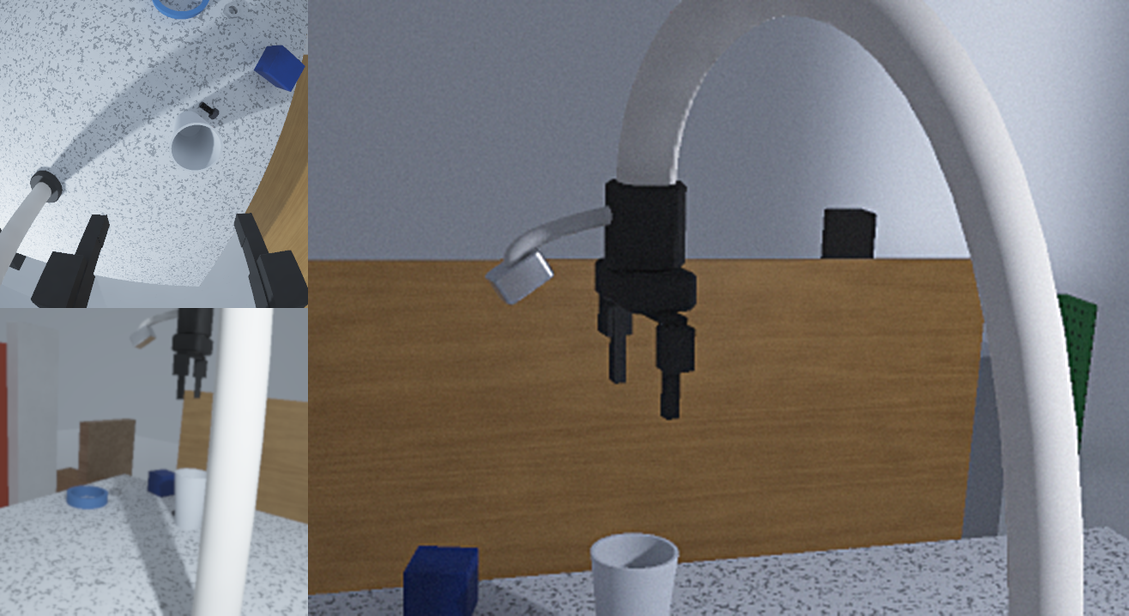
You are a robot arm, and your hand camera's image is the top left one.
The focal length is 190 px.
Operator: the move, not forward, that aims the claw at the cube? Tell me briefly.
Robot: You point straight at the cube after moving 0.171 metres right and 0.119 metres up.
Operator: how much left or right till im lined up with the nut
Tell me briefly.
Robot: The off-center distance of the nut from the gripper centerline is 0.106 metres right.
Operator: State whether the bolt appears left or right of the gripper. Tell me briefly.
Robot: The side of the gripper that the bolt is on is the right.
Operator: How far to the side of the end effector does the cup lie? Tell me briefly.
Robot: The left/right displacement of the cup relative to the tool tip is 0.043 metres right.
